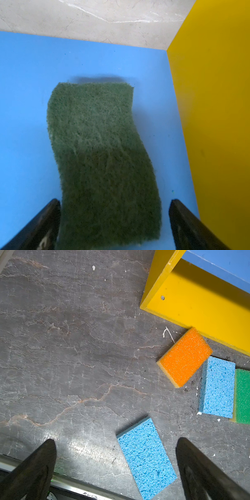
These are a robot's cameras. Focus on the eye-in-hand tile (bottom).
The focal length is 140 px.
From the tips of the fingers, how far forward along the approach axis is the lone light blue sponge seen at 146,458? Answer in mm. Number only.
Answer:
103
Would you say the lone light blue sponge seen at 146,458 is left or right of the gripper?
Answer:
right
